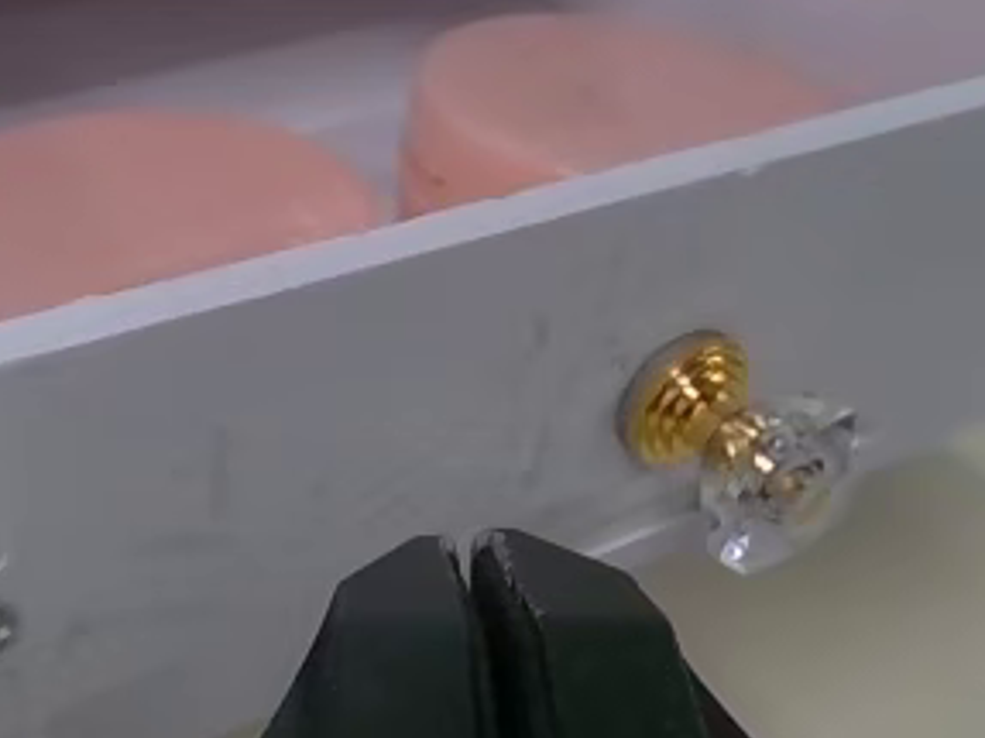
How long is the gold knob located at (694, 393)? Roughly 0.015 meters at its longest.
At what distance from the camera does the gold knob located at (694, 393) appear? I'd say 0.127 meters.
